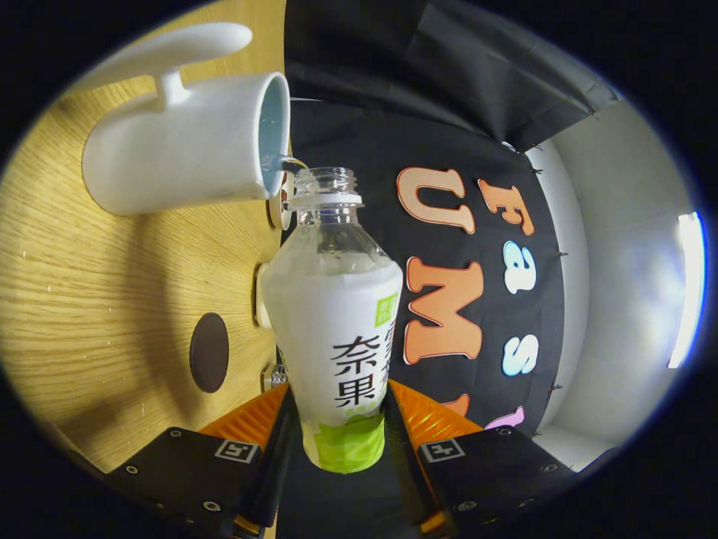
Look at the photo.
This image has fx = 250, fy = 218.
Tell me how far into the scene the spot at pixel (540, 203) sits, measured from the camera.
89.5 centimeters.

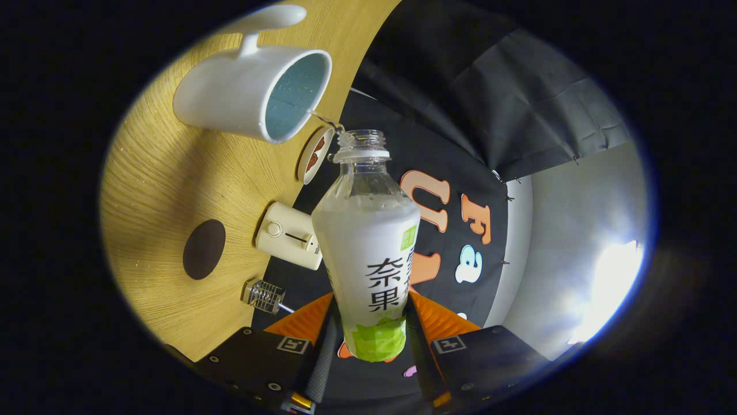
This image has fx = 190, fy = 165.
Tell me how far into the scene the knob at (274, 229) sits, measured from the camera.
31.4 centimeters.

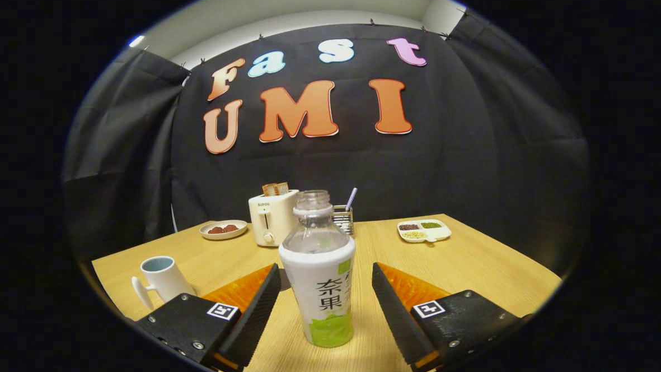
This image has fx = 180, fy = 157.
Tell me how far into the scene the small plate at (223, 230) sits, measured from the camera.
51.3 centimeters.

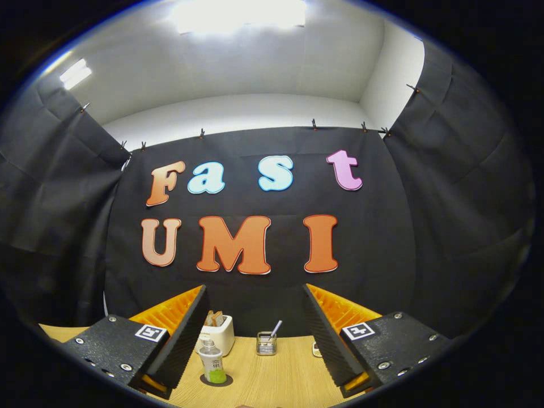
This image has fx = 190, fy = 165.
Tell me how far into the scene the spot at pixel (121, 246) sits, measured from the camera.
79.7 centimeters.

